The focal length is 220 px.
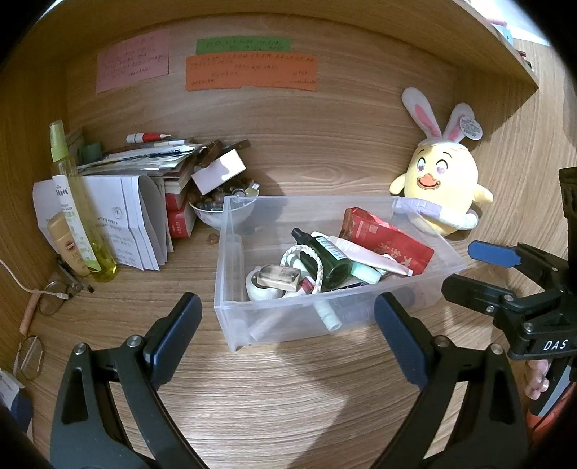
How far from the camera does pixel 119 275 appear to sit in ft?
0.79

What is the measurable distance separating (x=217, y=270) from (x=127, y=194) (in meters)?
0.14

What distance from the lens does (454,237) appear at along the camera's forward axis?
1.190 ft

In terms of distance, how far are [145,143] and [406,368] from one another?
407 mm

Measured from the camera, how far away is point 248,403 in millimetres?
145

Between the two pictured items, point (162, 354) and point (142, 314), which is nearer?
point (162, 354)

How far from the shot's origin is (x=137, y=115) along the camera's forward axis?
0.27 metres

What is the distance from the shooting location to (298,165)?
0.38 meters

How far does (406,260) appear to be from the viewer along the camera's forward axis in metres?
0.27

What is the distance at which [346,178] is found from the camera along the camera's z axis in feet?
1.35

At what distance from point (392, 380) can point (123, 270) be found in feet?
1.17

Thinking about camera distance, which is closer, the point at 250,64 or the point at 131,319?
the point at 131,319

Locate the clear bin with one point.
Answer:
(231, 318)

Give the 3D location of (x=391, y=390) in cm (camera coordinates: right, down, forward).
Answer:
(9.6, 14.7, 15.2)

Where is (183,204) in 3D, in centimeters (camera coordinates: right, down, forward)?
(-14.8, -4.1, 28.9)

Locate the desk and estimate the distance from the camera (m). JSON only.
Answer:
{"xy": [289, 397], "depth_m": 0.152}

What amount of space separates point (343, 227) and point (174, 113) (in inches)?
12.64

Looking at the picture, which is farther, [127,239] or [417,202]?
[417,202]

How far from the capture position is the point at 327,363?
0.18 m
